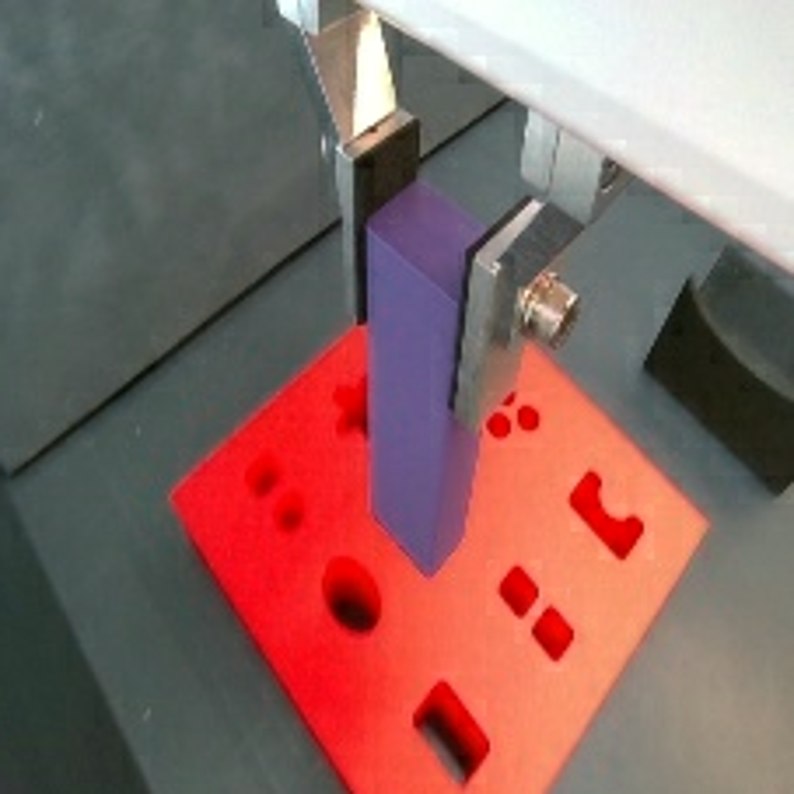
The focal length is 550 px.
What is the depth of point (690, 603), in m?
0.359
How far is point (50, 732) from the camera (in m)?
0.265
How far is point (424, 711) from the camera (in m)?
0.306
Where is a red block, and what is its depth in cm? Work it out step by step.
Location: (449, 704)
Edges: (301, 715), (605, 420)
Size in the image = √((605 - 301)² + (715 - 420)²) = 424 px
Actual size ≈ 22.8 cm
Distance from the camera = focal length · actual size / size in the image = 550 · 22.8 / 424 = 29.6 cm
